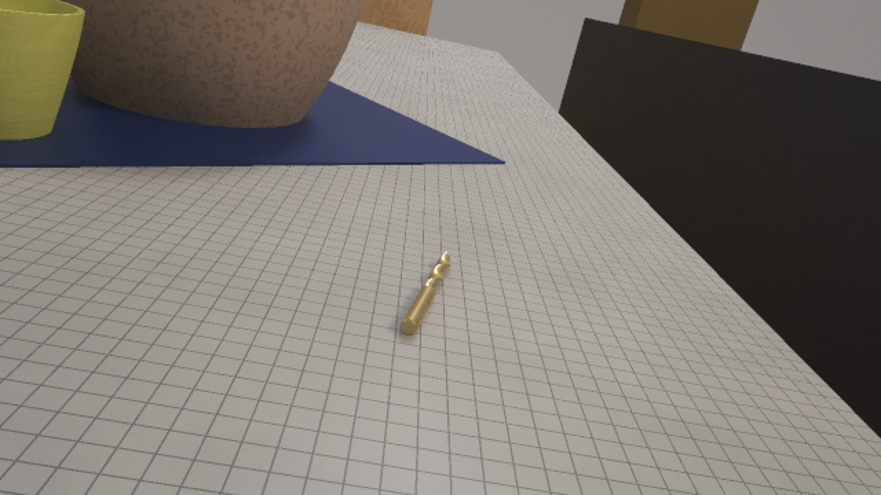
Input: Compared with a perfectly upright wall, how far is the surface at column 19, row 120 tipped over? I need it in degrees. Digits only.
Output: 15
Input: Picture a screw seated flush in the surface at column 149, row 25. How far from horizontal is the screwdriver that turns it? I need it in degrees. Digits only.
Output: 14
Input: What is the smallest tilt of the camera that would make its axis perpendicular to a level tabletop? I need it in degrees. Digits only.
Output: 69
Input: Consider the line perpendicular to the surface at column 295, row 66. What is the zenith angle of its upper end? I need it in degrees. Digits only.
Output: 72
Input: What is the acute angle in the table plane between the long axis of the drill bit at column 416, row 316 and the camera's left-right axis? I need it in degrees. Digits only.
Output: 78
